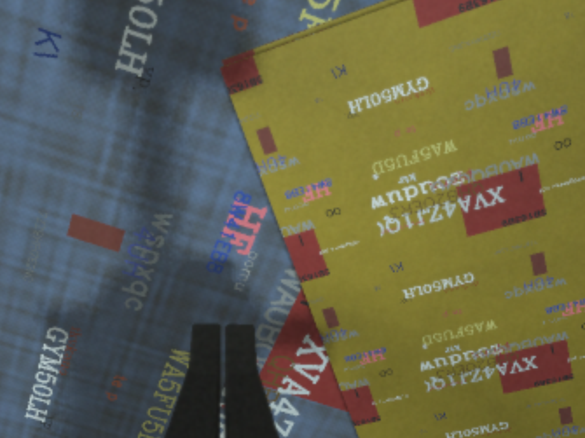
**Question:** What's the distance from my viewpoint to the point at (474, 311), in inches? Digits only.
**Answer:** 7.9

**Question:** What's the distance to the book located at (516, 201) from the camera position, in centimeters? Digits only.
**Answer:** 18.1

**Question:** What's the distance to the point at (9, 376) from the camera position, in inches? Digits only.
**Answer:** 8.6

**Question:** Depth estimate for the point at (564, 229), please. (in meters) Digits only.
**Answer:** 0.186

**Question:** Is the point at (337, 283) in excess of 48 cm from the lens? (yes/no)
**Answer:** No

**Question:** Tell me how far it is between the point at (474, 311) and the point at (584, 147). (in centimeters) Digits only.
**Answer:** 6.3

